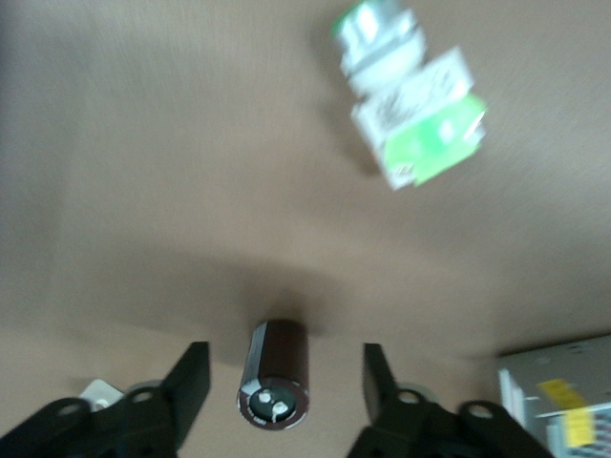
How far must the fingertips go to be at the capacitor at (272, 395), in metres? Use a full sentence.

The straight-line distance between the gripper tips and the capacitor at (272, 395) is 0.017 metres.

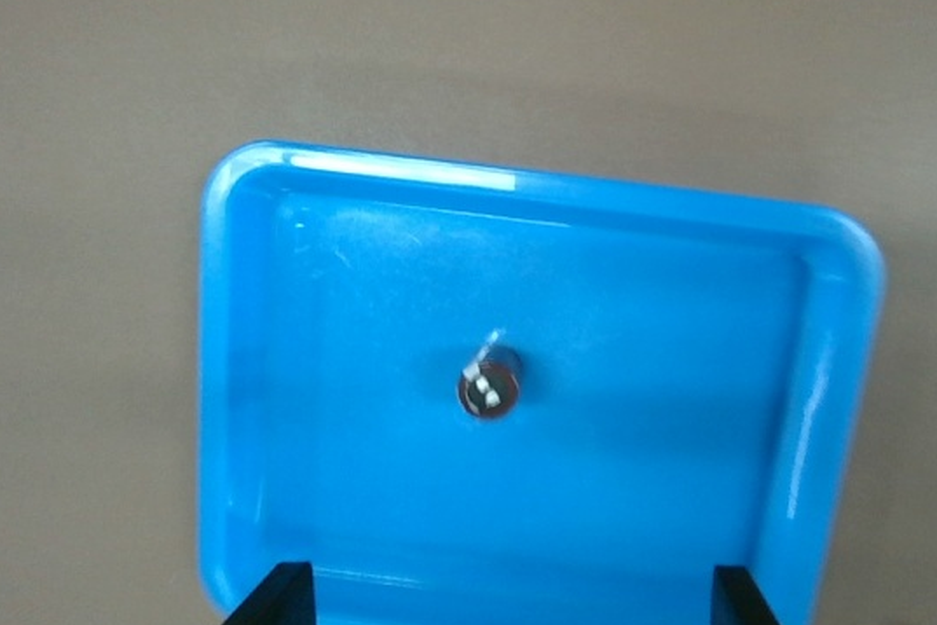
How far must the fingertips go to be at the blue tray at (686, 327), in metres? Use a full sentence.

The straight-line distance between the gripper tips and the blue tray at (686, 327) is 0.226 metres.

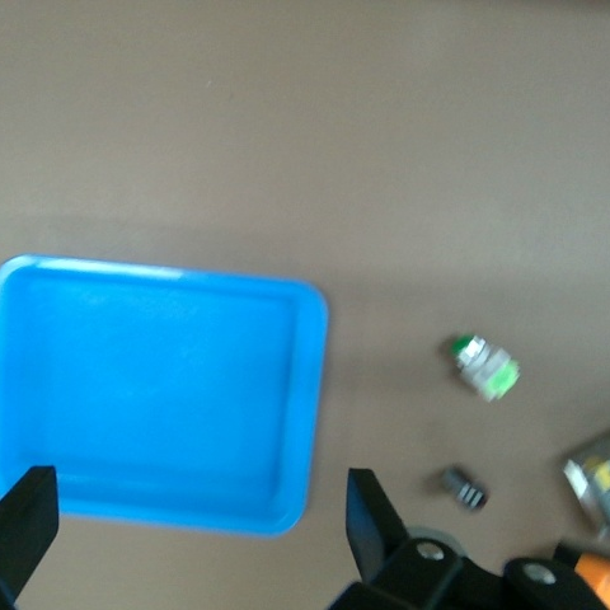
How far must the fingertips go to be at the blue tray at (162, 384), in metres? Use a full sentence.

The straight-line distance between the gripper tips and the blue tray at (162, 384) is 0.361 metres.

